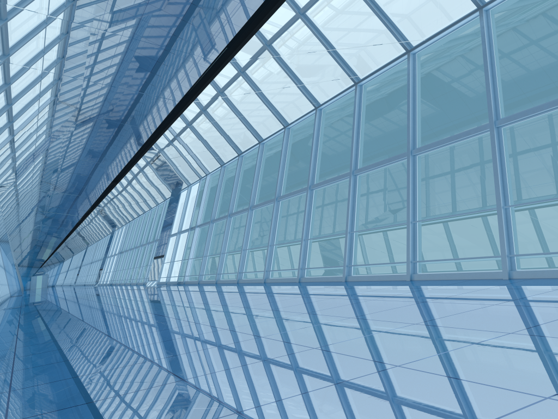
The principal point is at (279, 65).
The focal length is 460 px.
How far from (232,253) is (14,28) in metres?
30.2

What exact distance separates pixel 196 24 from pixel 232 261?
30.5 metres

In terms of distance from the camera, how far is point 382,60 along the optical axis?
1030 centimetres

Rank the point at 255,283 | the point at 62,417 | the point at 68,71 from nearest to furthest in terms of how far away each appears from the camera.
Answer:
1. the point at 62,417
2. the point at 68,71
3. the point at 255,283

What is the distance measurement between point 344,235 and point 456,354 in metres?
38.2

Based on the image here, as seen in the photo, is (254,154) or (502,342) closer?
(502,342)

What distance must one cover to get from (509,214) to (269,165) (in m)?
33.1

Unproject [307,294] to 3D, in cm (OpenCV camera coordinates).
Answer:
(48, 389, 786)

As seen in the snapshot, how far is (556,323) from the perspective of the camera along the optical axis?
10.8 feet

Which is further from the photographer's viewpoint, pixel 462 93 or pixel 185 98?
pixel 462 93

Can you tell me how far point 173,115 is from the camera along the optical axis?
9972 mm

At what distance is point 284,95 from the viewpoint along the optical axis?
35.1ft

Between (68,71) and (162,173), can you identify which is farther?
(162,173)

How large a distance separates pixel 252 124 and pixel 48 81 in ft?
19.1

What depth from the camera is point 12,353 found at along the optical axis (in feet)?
17.3

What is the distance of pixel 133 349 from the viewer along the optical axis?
4.45m

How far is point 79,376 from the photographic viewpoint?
356cm

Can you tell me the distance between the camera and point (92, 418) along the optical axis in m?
2.45

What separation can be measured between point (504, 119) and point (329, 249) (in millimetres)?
32794

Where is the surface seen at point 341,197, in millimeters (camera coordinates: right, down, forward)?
(5528, 11551, 40525)

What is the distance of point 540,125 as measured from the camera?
53.6 m

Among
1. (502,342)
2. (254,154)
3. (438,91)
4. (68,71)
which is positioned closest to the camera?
(502,342)

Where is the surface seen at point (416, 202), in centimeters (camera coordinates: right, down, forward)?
(256, 256, 863)
